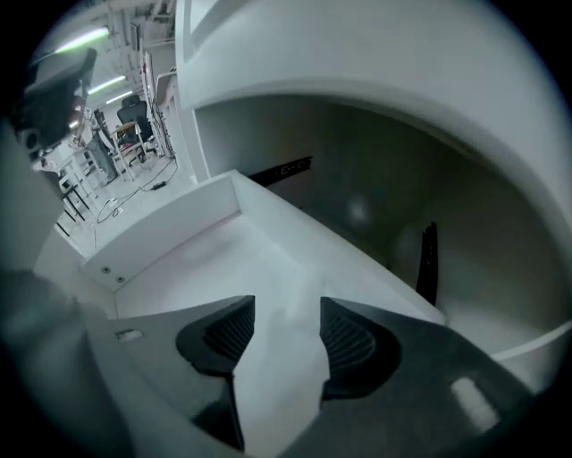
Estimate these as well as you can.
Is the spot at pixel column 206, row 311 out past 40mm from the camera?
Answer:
Yes
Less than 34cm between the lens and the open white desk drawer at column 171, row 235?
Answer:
Yes
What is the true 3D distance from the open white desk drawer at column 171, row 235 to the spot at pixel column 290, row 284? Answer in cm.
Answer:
The direct distance between the open white desk drawer at column 171, row 235 and the spot at pixel column 290, row 284 works out to 19cm.
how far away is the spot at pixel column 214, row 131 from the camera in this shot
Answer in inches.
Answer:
The distance between the lens and the spot at pixel column 214, row 131 is 6in.
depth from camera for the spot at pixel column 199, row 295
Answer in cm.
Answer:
The spot at pixel column 199, row 295 lies at roughly 14cm from the camera.
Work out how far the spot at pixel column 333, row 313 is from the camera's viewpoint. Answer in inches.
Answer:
From where the picture was taken, the spot at pixel column 333, row 313 is about 3in away.
